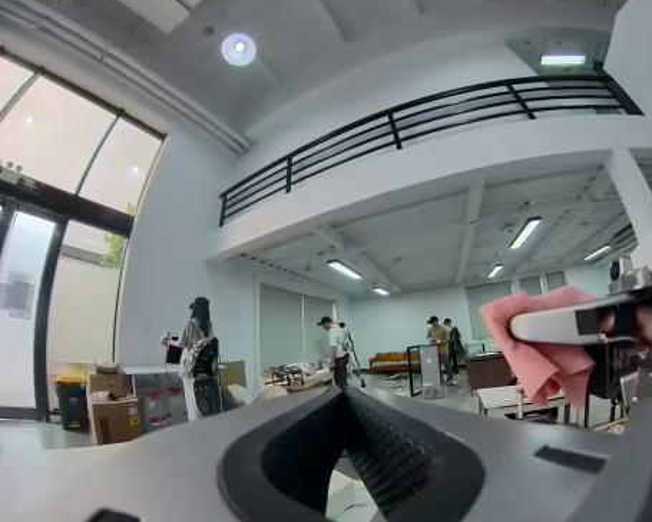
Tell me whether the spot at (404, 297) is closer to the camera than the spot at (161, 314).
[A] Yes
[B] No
B
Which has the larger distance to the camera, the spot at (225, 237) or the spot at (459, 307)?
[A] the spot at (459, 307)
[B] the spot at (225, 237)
A
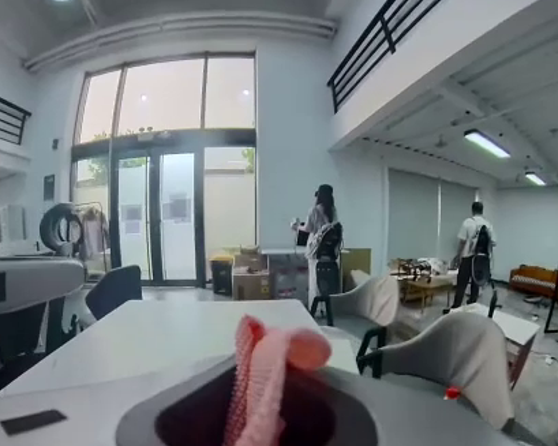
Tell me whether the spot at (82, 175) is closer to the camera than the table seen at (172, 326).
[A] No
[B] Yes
A
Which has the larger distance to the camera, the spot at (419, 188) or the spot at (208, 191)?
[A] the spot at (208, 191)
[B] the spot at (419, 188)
B
